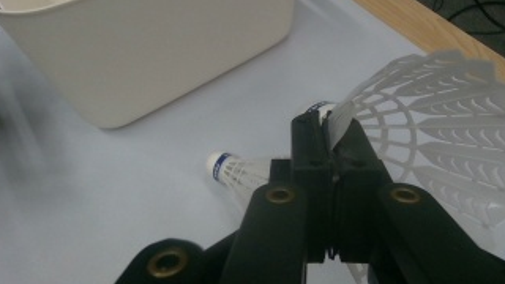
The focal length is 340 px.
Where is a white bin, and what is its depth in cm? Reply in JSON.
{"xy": [134, 11], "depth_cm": 24.1}
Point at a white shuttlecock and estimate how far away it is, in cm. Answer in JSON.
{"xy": [240, 174], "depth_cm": 26.9}
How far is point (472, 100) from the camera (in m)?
0.132
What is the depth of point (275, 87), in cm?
36.5
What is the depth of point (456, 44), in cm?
44.2
